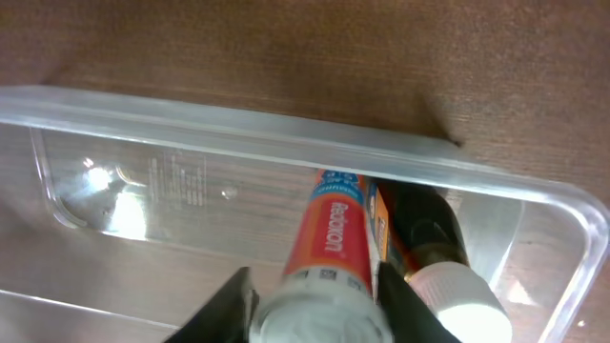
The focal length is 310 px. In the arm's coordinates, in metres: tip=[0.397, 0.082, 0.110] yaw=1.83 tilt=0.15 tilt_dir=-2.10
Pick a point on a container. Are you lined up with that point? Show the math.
Container: at (193, 194)
Spot straight below the gripper: (321, 166)
Error right in the image ≈ -0.093 m
Error up in the image ≈ -0.025 m
Image right, in the arm's axes = (cos(yaw), sin(yaw)) = (cos(1.83), sin(1.83)) = (-0.256, 0.967)
Image up, in the arm's axes = (-sin(yaw), cos(yaw)) = (-0.967, -0.256)
Move = error right * image right + error up * image up = -0.093 * (-0.256, 0.967) + (-0.025) * (-0.967, -0.256) = (0.048, -0.084) m
Goal = tip + move = (0.397, 0.082) + (0.048, -0.084) = (0.445, -0.002) m
Distance to move = sqrt(0.048^2 + (-0.084)^2) = 0.097 m
Lined up (within 0.02 m)? 0.097 >= 0.02, so no
